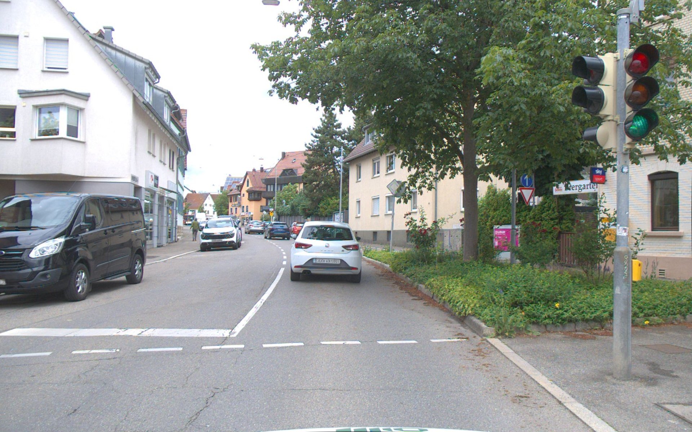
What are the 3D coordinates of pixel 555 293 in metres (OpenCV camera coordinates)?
(2.86, 1.09, 8.17)

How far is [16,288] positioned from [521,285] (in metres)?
8.17

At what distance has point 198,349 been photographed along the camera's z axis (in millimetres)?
6487

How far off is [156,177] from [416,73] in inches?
839

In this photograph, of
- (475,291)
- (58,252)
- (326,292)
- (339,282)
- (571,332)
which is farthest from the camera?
(339,282)

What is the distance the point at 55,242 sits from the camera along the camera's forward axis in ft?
32.6

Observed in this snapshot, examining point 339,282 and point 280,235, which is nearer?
point 339,282

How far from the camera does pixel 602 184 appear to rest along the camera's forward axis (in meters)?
21.4

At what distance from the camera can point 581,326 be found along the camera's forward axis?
813 cm

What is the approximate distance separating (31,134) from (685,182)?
24367 millimetres

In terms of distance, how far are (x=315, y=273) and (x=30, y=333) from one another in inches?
263

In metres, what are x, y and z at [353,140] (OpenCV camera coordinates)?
(0.18, -6.86, 58.56)

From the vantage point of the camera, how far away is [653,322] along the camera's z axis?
885 cm

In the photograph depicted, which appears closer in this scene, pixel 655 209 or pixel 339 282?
pixel 339 282

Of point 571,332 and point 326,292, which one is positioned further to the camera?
point 326,292

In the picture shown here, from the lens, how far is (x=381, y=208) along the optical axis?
1722 inches

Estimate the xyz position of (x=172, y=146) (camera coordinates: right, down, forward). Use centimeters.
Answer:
(-1103, -389, 3586)

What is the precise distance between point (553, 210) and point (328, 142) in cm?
3591

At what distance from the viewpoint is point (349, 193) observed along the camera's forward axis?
187ft

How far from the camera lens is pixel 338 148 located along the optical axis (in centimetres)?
5743

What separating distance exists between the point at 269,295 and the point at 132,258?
3.83 meters

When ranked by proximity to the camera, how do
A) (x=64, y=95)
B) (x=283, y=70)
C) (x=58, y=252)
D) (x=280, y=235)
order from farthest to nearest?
(x=280, y=235) → (x=64, y=95) → (x=283, y=70) → (x=58, y=252)

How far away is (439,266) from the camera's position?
44.7 ft
